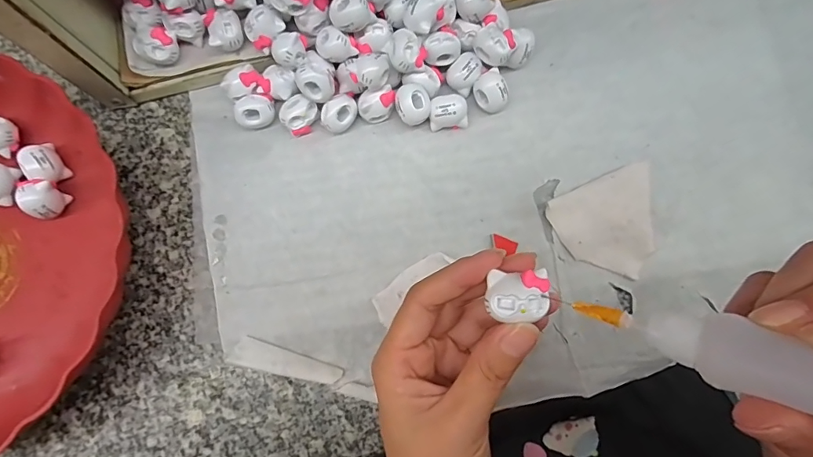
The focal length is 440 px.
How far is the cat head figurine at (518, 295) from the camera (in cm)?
17.5
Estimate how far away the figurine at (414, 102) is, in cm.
28.7
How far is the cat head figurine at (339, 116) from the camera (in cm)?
28.9
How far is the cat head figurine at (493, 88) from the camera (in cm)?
29.0
